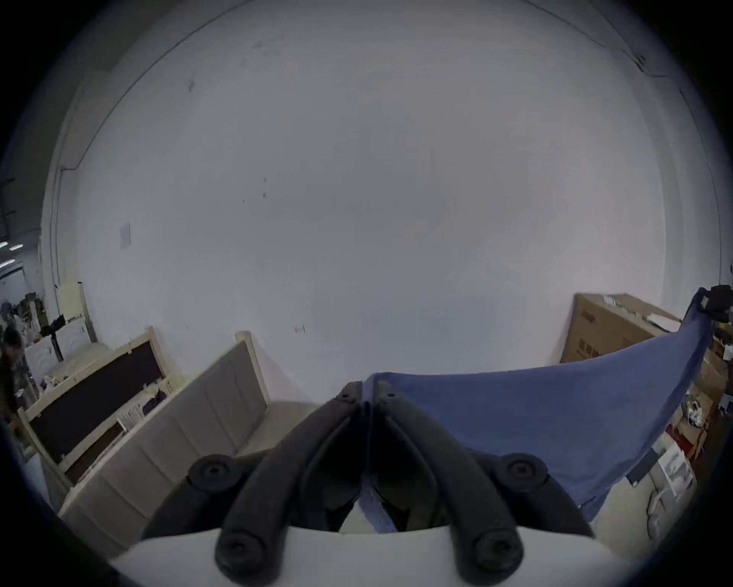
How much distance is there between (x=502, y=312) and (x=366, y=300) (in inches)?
21.44

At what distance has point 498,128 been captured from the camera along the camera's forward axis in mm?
556

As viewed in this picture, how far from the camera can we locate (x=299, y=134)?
64.3 centimetres

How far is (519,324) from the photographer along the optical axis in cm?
75.9

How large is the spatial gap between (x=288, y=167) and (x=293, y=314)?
22.53 inches

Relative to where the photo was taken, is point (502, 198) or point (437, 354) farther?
point (437, 354)

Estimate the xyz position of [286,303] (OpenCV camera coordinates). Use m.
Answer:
(-0.322, 0.035, 0.829)

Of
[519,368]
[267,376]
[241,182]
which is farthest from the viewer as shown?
[267,376]

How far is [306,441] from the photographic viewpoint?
61 mm

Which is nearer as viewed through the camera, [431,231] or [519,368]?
[431,231]

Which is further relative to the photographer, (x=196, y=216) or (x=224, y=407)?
(x=196, y=216)

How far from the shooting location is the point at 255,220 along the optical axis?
75.1 centimetres

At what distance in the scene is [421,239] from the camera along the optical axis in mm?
717

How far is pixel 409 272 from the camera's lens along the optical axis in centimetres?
75.2

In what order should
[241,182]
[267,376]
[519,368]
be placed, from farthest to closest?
[267,376] → [519,368] → [241,182]

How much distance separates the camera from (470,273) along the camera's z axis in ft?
2.395

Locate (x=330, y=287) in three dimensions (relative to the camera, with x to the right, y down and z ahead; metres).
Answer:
(-0.136, -0.026, 0.796)

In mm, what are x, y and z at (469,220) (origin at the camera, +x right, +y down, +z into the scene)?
(358, -259, 679)

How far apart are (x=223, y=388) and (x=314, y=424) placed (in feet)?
2.712

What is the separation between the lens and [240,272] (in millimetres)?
814

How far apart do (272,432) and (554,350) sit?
1341mm

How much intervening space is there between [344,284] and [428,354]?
0.428 m

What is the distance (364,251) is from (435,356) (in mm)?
500
